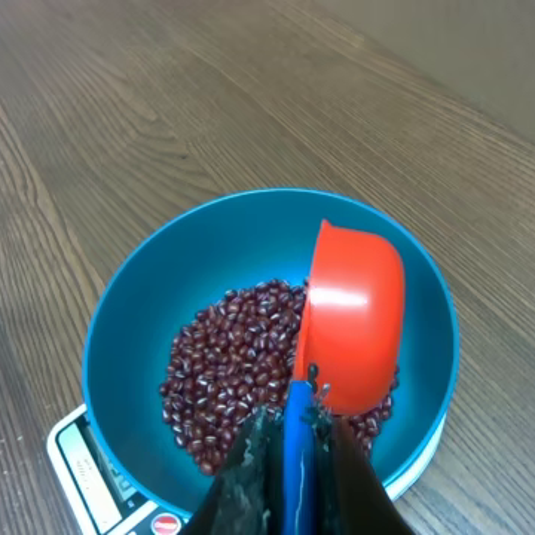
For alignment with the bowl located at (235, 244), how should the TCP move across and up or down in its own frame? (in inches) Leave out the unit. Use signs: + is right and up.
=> [-1.8, -1.4]
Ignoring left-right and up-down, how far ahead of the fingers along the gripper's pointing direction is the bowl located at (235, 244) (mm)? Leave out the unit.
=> 192
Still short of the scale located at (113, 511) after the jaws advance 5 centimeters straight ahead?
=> Yes
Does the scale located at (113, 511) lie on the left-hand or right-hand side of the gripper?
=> left
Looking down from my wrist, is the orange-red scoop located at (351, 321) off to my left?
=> No
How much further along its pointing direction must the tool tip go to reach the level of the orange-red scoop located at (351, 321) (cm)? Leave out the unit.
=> 5.4
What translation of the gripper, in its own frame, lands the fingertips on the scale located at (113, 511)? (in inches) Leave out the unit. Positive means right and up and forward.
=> [-4.2, -6.0, 4.1]
